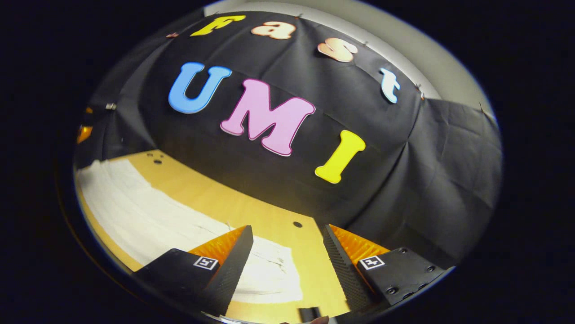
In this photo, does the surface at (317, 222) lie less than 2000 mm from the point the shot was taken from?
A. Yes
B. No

A

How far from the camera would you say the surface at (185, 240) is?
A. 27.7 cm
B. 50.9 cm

A

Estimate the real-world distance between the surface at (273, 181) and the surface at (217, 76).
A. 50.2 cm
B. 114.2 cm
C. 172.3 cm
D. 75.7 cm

D

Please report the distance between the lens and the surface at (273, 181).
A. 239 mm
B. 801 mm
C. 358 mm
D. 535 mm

B

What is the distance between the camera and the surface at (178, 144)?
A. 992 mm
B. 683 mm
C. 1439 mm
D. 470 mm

B

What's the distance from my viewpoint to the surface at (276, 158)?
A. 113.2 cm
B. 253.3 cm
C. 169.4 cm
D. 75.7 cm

D

